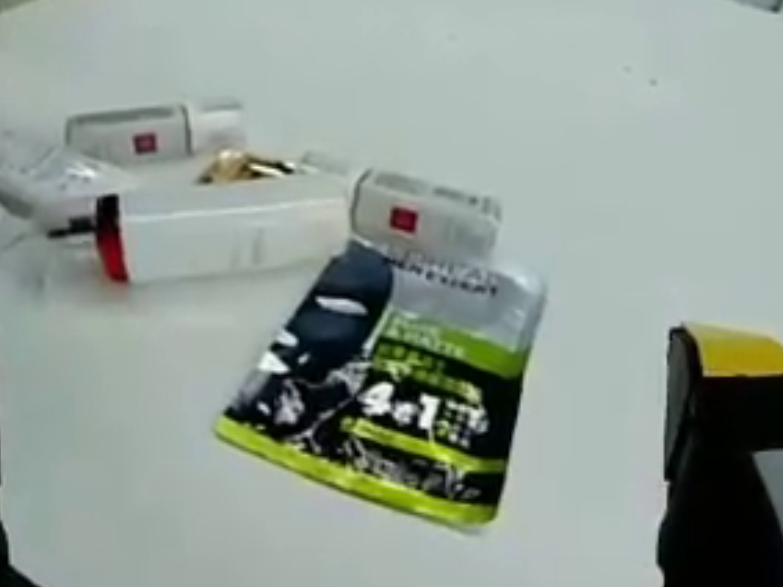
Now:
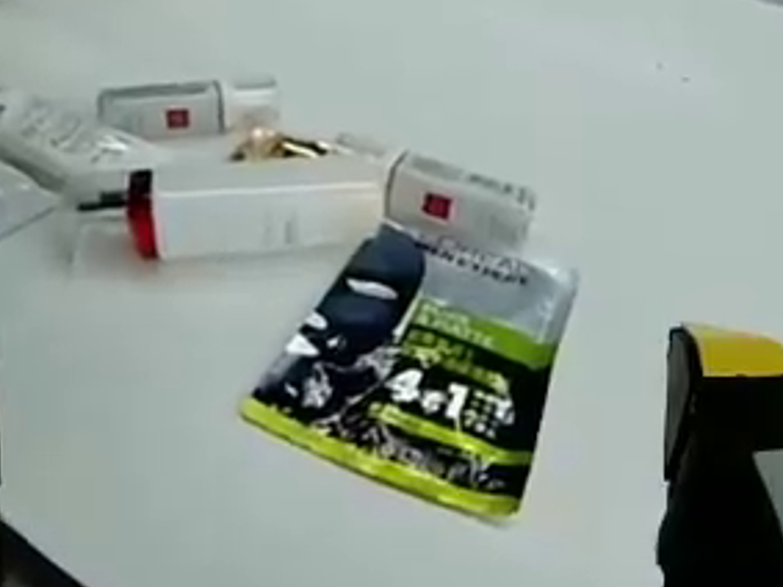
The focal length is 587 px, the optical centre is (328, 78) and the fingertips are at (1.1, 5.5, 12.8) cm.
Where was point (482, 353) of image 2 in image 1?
[453, 363]
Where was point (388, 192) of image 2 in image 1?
[354, 208]
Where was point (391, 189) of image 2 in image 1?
[357, 205]
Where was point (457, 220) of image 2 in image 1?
[424, 233]
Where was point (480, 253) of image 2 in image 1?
[447, 265]
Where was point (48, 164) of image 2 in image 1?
[18, 192]
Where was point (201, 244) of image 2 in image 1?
[170, 266]
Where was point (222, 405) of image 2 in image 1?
[196, 425]
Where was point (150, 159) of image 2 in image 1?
[118, 184]
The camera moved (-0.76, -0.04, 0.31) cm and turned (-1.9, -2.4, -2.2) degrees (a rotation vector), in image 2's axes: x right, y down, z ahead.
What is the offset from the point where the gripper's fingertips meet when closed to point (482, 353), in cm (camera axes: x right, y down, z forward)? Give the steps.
In image 1: (453, 363)
Lens distortion: too large to triangulate
Depth by eye ≈ 23.7 cm
Right of the camera ≈ 7.0 cm
Down from the camera ≈ 12.3 cm
From the fingertips = (right, down, depth) − fingertips = (7.0, 12.3, 23.7) − (1.1, 5.5, 12.8) = (5.9, 6.8, 10.9) cm
Between the fingers? no
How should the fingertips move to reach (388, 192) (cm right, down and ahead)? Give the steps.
In image 1: (354, 208)
Lens distortion: small
Without the rotation = (354, 208) rotated by (1.9, 2.4, 2.2) degrees = (374, 189)
Shift in x = 374 − 388 = -14 px
Pixels from centre = 374 − 328 = 46 px
Depth = (focal length × move right − pixels from centre × move ahead) ÷ shift = (587 × (-0.76) − 46 × 0.31) ÷ (-14) = (-446.12 − 14.26) ÷ (-14) = -460.38 ÷ (-14) = 32.9 cm
Right of the camera = (x − centre x) × depth ÷ focal length = (388 − 328) × 32.9 ÷ 587 = 3.4 cm
Down from the camera = (y − centre y) × depth ÷ focal length = (192 − 78) × 32.9 ÷ 587 = 6.4 cm
From the fingertips = (right, down, depth) − fingertips = (3.4, 6.4, 32.9) − (1.1, 5.5, 12.8) = (2.3, 0.9, 20.1) cm
Between the fingers? no
